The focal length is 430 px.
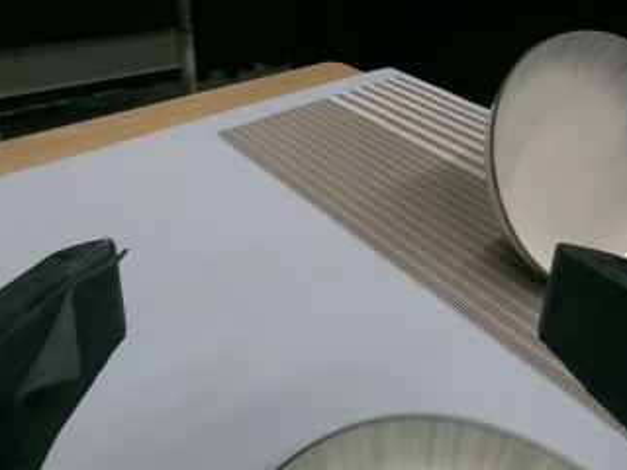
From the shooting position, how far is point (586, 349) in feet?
0.27

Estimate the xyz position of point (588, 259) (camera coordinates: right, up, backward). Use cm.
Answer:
(5.1, -0.5, -8.2)

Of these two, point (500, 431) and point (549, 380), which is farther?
point (549, 380)

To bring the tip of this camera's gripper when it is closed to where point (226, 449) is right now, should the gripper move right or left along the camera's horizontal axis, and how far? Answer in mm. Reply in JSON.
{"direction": "left", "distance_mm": 43}

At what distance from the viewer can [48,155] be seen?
1.225ft

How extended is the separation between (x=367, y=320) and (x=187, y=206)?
0.16 metres

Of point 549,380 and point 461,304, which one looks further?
point 461,304

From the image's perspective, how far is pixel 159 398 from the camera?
20.7 cm

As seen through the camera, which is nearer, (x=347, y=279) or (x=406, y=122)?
(x=347, y=279)

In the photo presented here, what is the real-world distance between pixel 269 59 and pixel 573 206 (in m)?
2.05

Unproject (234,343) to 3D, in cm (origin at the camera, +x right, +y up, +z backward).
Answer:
(-4.5, -6.1, -23.5)

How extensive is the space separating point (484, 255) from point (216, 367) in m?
0.20

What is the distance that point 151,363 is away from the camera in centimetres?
22.1

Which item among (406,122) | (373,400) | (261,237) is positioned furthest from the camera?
(406,122)

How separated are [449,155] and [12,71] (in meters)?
1.50

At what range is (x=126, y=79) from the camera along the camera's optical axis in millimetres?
1625

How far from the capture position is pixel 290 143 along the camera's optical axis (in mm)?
405

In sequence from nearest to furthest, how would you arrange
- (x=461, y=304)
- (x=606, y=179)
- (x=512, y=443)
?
1. (x=512, y=443)
2. (x=461, y=304)
3. (x=606, y=179)

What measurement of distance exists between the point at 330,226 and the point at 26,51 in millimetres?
1494

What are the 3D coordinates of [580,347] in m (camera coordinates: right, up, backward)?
(0.051, -0.021, -0.083)

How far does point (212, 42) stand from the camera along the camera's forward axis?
184.2 centimetres

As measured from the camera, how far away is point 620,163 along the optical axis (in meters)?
0.34

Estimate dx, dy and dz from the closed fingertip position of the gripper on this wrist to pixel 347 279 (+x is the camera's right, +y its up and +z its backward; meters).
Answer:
(0.019, -0.021, -0.168)

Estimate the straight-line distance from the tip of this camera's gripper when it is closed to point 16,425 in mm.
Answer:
75

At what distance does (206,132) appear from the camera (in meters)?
0.41

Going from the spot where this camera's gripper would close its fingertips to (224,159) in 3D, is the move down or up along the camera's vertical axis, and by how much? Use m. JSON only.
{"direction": "up", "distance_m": 0.075}
